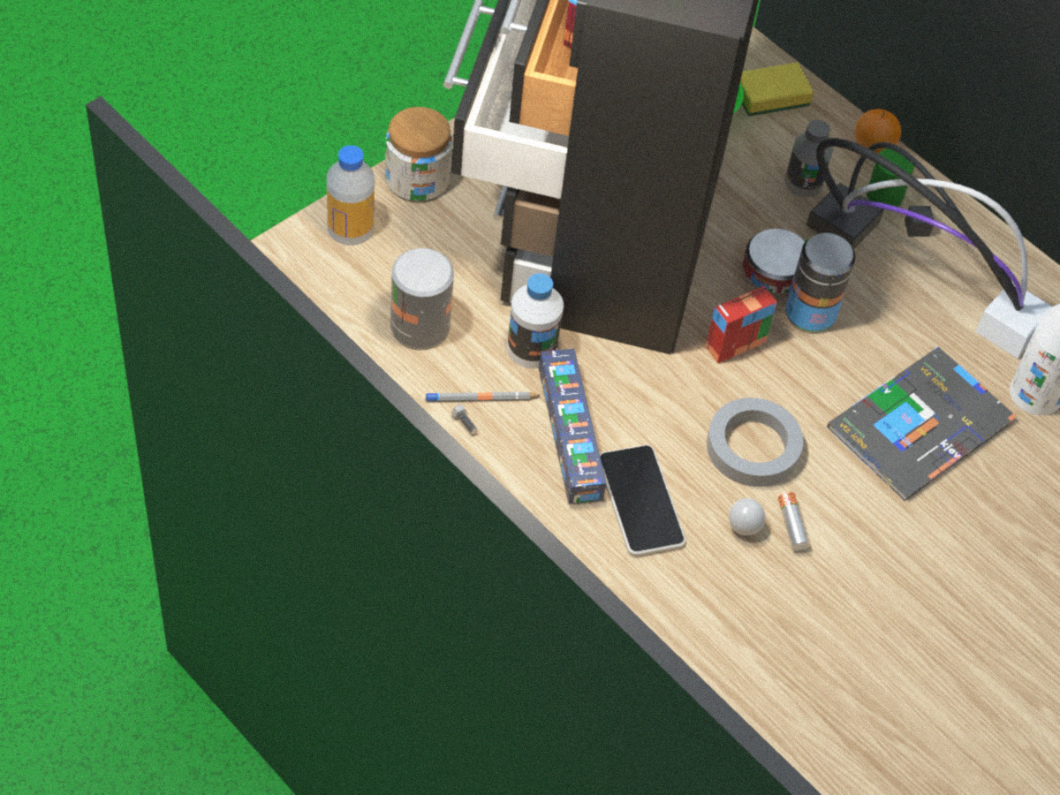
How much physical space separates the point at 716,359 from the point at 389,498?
0.554 metres

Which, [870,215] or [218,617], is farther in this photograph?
[218,617]

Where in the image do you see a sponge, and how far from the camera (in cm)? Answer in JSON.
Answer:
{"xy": [775, 89], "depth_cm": 271.8}

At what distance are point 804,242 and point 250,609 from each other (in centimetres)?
88.7

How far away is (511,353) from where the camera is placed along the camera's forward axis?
2.445 m

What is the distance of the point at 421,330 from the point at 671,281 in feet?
1.009

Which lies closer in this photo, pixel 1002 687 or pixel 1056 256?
pixel 1002 687

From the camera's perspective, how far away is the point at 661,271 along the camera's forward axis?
235.6 cm

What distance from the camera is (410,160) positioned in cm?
252.6

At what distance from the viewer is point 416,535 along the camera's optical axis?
6.866ft

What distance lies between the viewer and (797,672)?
87.78 inches

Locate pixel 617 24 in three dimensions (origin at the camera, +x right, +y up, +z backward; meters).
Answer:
(0.090, 0.384, -2.066)

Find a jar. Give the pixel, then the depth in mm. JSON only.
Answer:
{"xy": [418, 154], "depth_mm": 2517}

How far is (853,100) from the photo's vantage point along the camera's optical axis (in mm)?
3067

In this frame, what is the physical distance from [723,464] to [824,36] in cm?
94.6

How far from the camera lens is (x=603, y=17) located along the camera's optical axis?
206.3 cm

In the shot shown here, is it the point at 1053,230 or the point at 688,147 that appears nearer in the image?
the point at 688,147

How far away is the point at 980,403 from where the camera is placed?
96.67 inches

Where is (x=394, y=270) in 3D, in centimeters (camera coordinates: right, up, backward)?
(-16.1, 15.0, -238.1)
